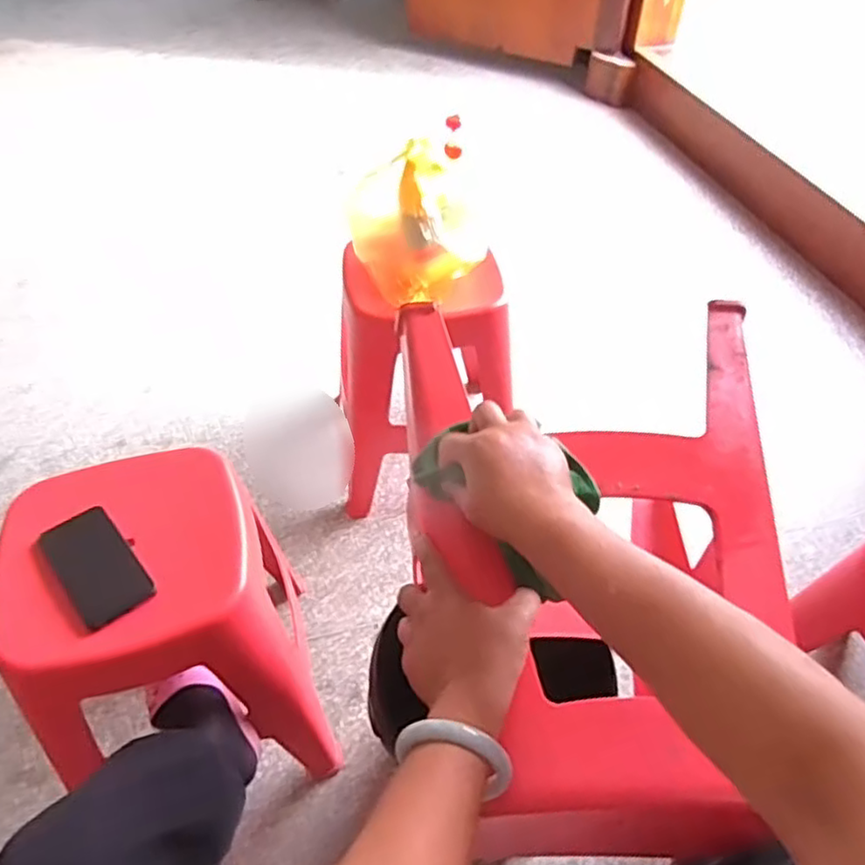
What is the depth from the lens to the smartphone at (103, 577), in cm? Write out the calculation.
Edges: (67, 520), (124, 616)
Physical span across the view ≈ 13.0 cm
Span in pixels = √((124 - 67)² + (616 - 520)²) = 112 px
Focal length ≈ 660 px
Depth = focal length · physical span / span in pixels = 660 · 13.0 / 112 = 76.6 cm
